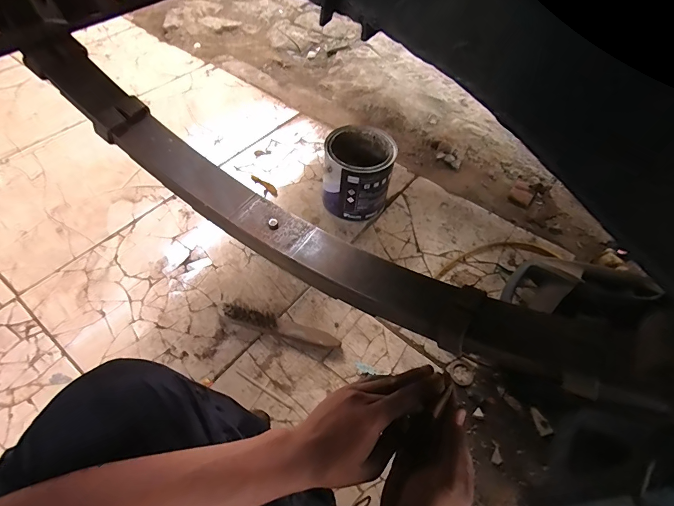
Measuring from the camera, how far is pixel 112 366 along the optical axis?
1.253ft

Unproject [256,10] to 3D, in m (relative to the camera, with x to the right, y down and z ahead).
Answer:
(-0.283, -0.850, 1.270)

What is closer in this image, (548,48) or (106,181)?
(548,48)

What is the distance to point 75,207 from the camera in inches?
30.01

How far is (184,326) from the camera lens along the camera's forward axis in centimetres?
65.0

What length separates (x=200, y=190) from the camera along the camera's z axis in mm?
481

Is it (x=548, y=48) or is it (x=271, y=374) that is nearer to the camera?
(x=548, y=48)

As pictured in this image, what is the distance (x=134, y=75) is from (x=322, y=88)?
531mm

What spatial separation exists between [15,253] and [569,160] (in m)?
0.889

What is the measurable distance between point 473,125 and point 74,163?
39.61 inches

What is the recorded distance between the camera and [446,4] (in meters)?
0.187

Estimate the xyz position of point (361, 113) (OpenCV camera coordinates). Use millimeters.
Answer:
(68, -393, 1017)

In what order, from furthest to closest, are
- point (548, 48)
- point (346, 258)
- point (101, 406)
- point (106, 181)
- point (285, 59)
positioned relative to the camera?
1. point (285, 59)
2. point (106, 181)
3. point (346, 258)
4. point (101, 406)
5. point (548, 48)

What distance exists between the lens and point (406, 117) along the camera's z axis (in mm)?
1001

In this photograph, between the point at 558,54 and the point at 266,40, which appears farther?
the point at 266,40

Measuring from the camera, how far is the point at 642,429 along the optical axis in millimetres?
479

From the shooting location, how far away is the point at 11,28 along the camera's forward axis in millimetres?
436

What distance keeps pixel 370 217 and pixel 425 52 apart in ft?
2.000

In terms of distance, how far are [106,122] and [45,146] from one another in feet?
1.787

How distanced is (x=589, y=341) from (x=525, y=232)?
52.5 centimetres

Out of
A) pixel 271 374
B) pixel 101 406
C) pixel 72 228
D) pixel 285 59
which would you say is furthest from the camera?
pixel 285 59

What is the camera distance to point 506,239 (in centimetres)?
79.2

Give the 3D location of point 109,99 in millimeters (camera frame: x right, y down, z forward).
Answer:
(-302, -203, 479)
